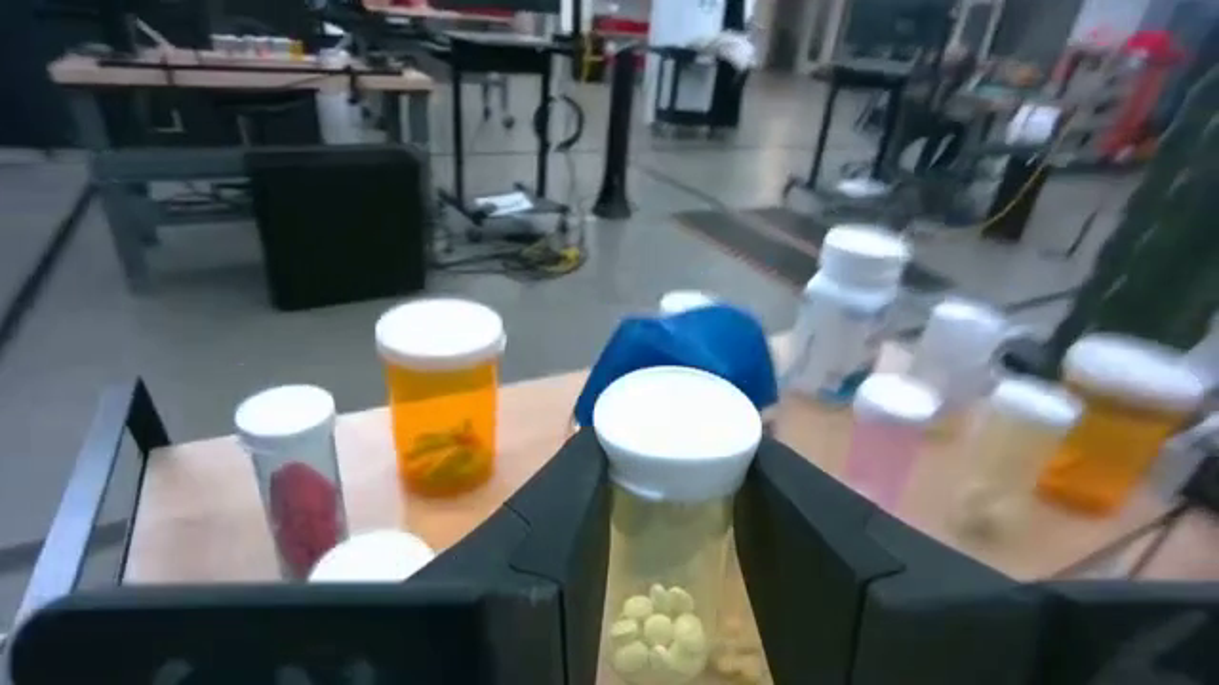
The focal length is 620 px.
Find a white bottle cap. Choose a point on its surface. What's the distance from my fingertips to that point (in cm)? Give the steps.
Where the fingertips would meet: at (672, 456), depth: about 11.0 cm
White bottle cap: at (896, 398), depth: about 21.6 cm
Ahead = object depth - fingertip depth = 21.6 - 11.0 = 10.6 cm
Right of the fingertips: about 8.9 cm
Down from the fingertips: about -0.1 cm
Total distance = sqrt(ahead^2 + right^2 + down^2) = sqrt(10.6^2 + 8.9^2 + (-0.1)^2) = 13.8 cm
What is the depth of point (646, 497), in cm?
8.9
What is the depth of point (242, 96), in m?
2.388
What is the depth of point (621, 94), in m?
3.485
